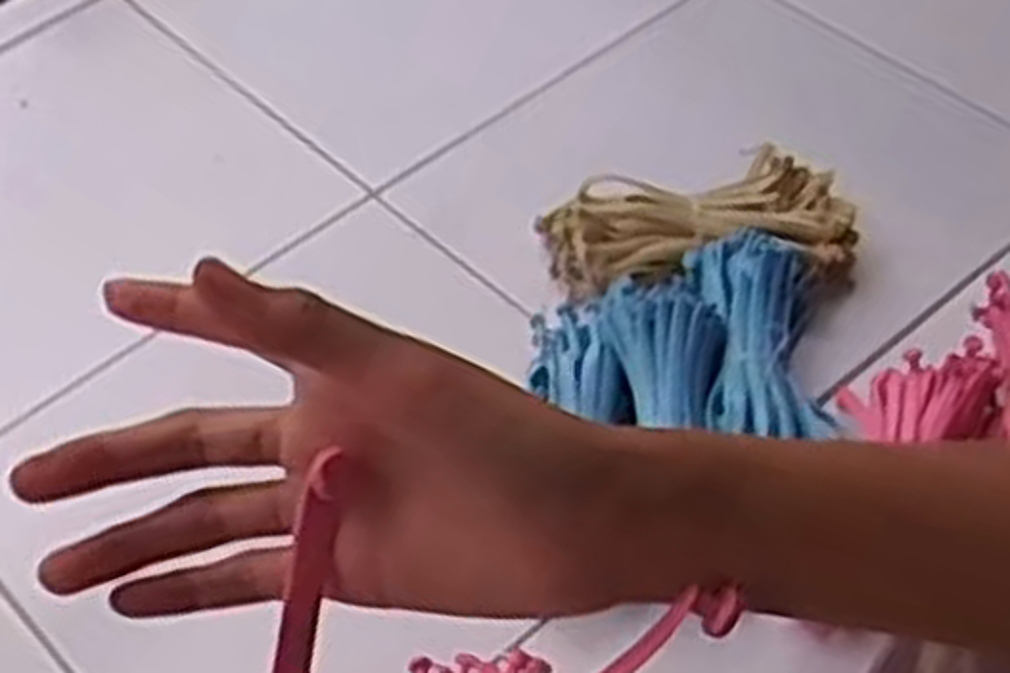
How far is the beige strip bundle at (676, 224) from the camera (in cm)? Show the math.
Endpoints: (536, 234), (858, 207)
Physical size ≈ 23.3 cm
Size in the image = sqrt((858 - 536)^2 + (234 - 207)^2) = 323 px
Focal length ≈ 1400 px
Depth = focal length * physical size / size in the image = 1400 * 23.3 / 323 = 101.0 cm
